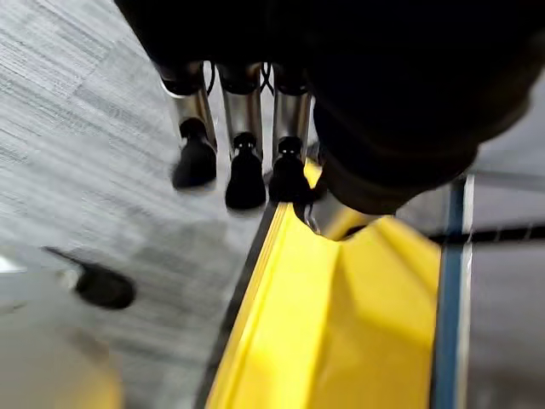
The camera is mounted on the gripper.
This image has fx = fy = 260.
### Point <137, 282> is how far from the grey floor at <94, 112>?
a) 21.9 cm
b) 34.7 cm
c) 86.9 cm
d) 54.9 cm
b

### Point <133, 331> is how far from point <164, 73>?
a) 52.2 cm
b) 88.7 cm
a

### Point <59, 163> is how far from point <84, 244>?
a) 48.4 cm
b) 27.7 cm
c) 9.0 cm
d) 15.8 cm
d

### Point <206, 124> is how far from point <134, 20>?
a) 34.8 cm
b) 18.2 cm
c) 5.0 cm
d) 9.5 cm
c

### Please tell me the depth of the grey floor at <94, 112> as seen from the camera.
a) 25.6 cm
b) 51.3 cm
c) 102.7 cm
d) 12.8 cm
b

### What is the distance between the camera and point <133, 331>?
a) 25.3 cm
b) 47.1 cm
b

